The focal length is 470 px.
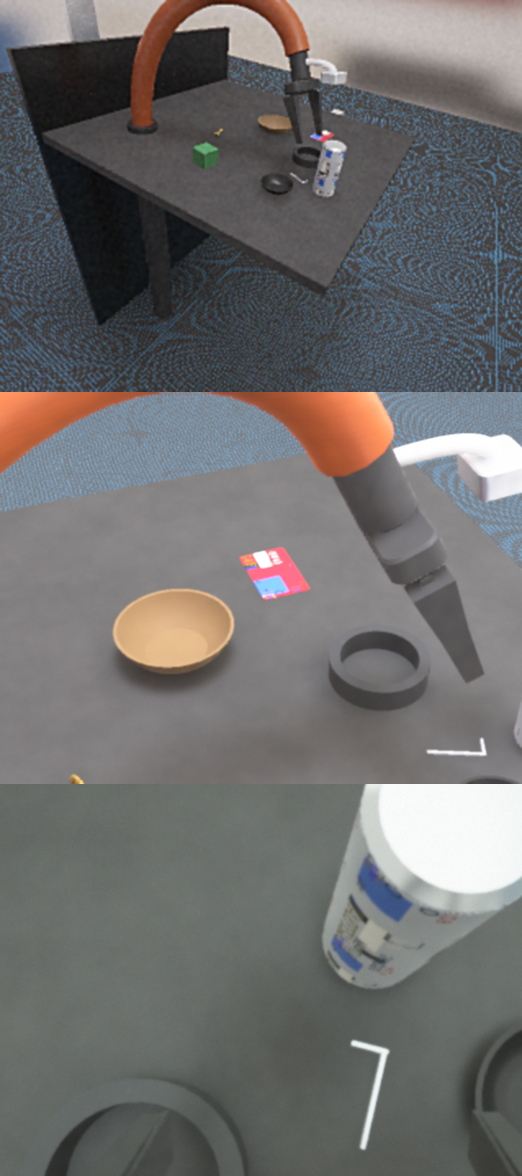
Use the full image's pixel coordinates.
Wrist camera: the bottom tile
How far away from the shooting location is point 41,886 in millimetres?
263

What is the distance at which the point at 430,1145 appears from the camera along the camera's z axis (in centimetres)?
23.0

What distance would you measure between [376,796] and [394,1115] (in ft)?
0.547

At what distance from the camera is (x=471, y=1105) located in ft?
0.762

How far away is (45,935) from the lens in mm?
258

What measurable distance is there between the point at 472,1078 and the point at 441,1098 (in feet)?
0.066

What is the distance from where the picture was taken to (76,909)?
260mm

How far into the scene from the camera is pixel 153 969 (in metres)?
0.253

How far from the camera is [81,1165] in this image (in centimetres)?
23.7

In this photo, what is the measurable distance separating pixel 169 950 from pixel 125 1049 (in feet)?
0.180

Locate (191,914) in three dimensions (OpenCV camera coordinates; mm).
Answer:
(-36, -35, 257)

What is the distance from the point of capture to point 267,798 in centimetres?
26.7

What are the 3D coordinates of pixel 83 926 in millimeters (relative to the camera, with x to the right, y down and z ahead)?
(-91, -28, 258)
